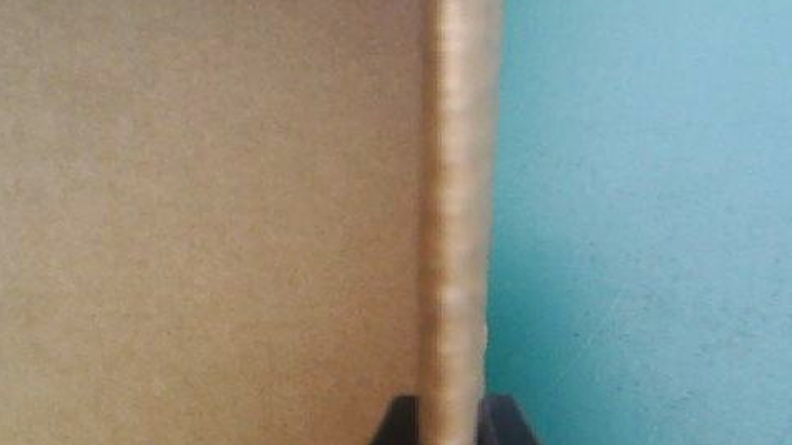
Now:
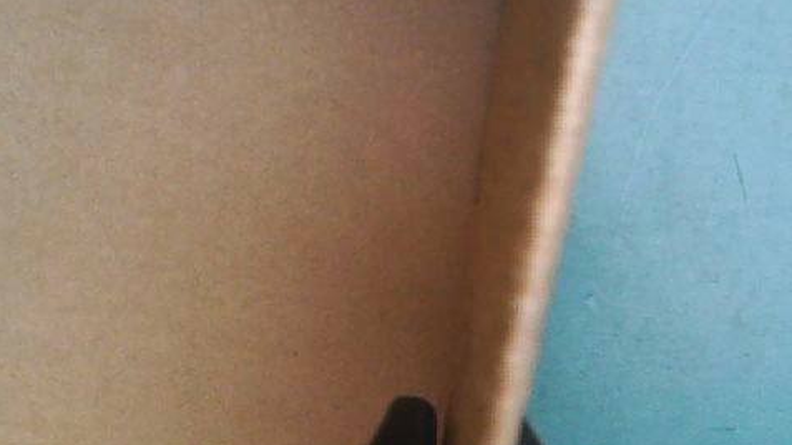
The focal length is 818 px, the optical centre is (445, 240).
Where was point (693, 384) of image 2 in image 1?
out of view
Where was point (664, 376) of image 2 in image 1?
out of view
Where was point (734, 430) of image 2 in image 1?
out of view
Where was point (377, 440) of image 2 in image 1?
on the gripper
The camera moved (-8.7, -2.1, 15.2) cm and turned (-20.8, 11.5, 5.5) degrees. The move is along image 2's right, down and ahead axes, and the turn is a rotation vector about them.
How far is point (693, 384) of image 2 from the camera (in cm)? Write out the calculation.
Match in image 1: out of view, so can't triangulate
Estimated depth ~ 20.5 cm
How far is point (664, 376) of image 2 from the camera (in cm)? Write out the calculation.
Match in image 1: out of view, so can't triangulate
Estimated depth ~ 20.5 cm
